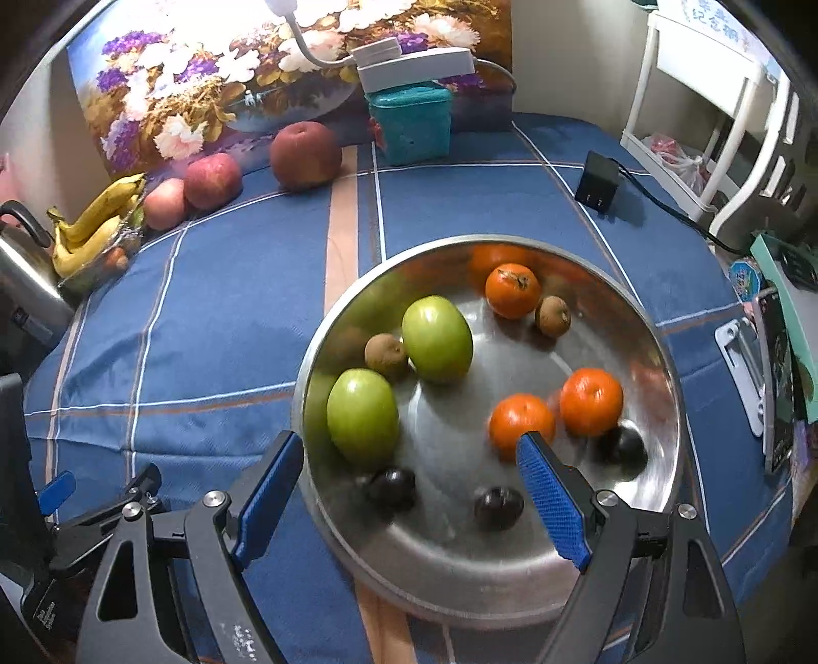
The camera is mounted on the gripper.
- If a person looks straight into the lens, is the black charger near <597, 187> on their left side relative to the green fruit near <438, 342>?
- Yes.
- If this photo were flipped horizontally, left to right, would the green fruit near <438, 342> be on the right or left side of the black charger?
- Right.
